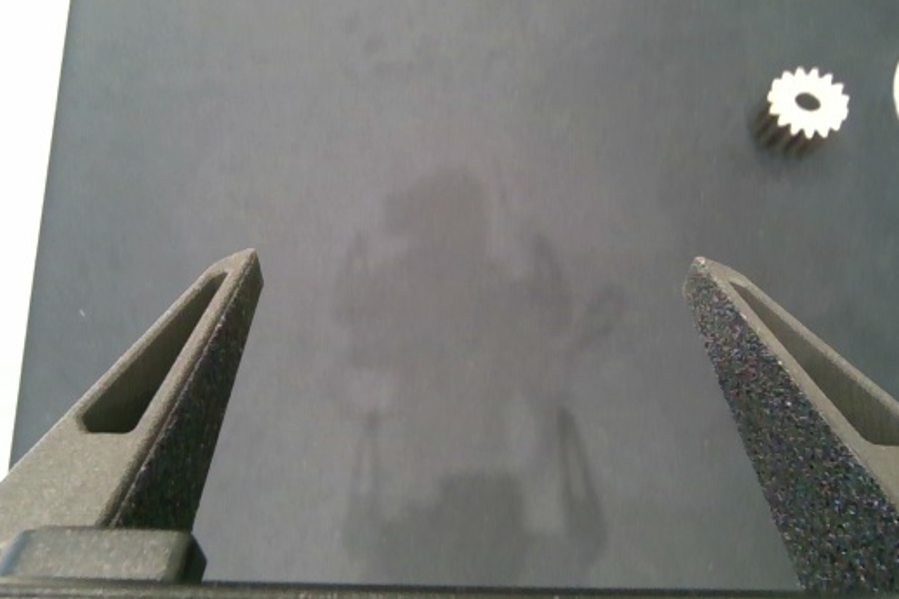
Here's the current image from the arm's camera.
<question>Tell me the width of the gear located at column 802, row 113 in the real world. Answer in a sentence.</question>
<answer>Width-wise, the gear located at column 802, row 113 comes in at 4.1cm.</answer>
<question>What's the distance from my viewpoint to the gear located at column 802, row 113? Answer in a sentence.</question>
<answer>The gear located at column 802, row 113 lies at roughly 31.4cm from the camera.</answer>
